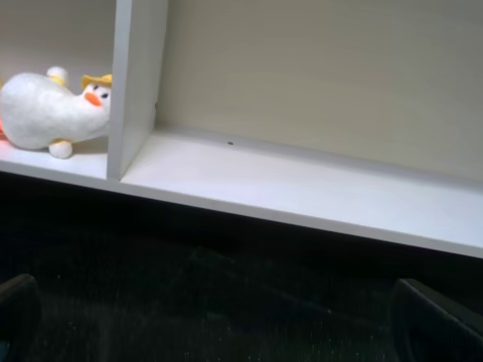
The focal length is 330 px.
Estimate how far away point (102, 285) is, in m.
0.31
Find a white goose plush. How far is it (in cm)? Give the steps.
Pixel: (44, 117)
Opposite edges: (23, 147), (33, 74)
Span in the image = √((33 - 23)² + (147 - 74)²) = 74 px
Actual span ≈ 7.4 cm
Depth = focal length · actual span / span in the image = 330 · 7.4 / 74 = 33.0 cm
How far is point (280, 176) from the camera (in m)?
0.39
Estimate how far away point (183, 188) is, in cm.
32.2
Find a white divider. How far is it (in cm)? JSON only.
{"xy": [141, 14], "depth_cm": 28.2}
